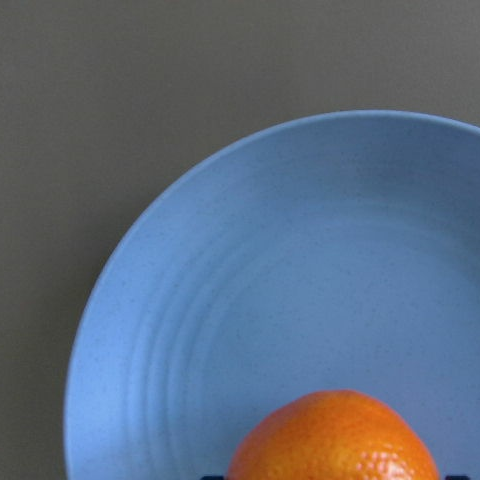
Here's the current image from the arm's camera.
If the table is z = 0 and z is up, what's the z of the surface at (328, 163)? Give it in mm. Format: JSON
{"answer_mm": 21}

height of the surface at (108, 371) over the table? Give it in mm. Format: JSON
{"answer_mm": 22}

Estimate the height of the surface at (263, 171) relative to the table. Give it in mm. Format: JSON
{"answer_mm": 25}

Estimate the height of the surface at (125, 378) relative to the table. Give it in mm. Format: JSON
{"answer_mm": 18}

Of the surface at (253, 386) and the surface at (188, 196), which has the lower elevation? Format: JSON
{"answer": "surface at (253, 386)"}

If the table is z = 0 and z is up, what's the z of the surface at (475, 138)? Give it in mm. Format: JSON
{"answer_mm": 30}

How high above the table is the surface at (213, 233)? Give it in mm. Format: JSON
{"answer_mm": 17}

